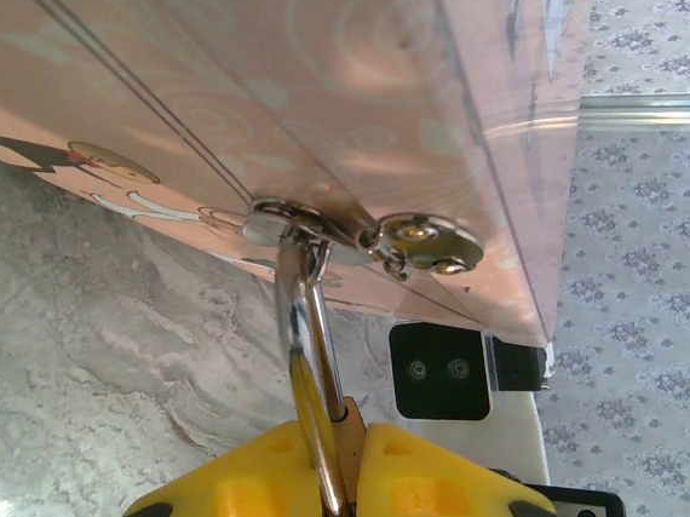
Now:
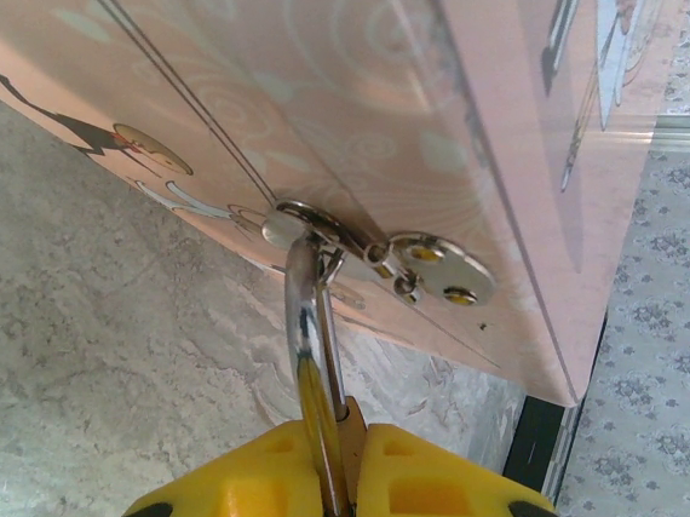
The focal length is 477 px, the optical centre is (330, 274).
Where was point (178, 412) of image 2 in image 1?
[75, 446]
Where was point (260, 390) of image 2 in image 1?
[176, 410]
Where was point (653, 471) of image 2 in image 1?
[595, 436]
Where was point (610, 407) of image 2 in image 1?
[555, 379]
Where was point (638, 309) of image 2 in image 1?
[575, 283]
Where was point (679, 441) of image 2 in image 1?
[617, 405]
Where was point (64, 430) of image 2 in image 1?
out of view
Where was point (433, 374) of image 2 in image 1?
[374, 369]
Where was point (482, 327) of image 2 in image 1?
moved
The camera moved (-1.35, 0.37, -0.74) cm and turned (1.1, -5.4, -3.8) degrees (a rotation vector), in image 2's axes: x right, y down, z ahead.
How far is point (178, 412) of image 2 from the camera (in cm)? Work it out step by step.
Match in image 1: (75, 446)
Lens distortion: small
Without the rotation = (75, 446) rotated by (-1.1, 5.4, 3.8) degrees = (118, 433)
Disparity in x = 118 − 178 = -60 px
Pixels from centre = 118 − 330 = -212 px
Depth = (focal length × move right − pixels from centre × move ahead) ÷ disparity = (477 × (-1.35) − (-212) × (-0.74)) ÷ (-60) = (-643.95 − 156.88) ÷ (-60) = -800.83 ÷ (-60) = 13.3 cm
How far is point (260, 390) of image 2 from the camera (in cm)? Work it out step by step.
Match in image 1: (176, 410)
Lens distortion: small
Without the rotation = (176, 410) rotated by (-1.1, 5.4, 3.8) degrees = (215, 407)
Disparity in x = 215 − 260 = -45 px
Pixels from centre = 215 − 330 = -115 px
Depth = (focal length × move right − pixels from centre × move ahead) ÷ disparity = (477 × (-1.35) − (-115) × (-0.74)) ÷ (-45) = (-643.95 − 85.1) ÷ (-45) = -729.05 ÷ (-45) = 16.2 cm
